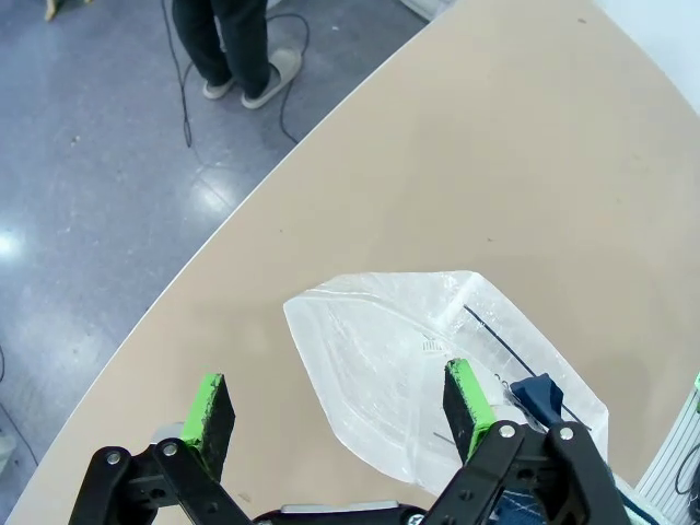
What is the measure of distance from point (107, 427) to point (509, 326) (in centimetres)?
40.3

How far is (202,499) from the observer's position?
3.16 inches

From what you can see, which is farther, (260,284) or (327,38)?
(327,38)

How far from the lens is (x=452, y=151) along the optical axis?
1.233 ft

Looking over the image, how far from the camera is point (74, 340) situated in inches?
47.04

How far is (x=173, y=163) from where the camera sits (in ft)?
4.21

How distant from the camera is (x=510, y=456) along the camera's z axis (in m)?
0.09

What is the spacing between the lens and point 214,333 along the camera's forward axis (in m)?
0.34

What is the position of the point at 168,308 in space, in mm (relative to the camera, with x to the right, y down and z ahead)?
(-174, 25, 336)

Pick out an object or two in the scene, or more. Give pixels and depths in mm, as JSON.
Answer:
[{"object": "bag", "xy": [417, 372], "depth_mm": 317}]

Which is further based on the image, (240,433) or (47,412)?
(47,412)

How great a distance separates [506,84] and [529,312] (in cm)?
25.6

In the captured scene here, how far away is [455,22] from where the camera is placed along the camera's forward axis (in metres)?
0.39

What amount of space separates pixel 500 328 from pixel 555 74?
32.5 cm

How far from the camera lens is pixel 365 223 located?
361mm

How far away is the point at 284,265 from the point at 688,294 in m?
0.51

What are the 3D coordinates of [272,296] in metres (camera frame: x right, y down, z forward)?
(-0.076, 0.014, 0.347)
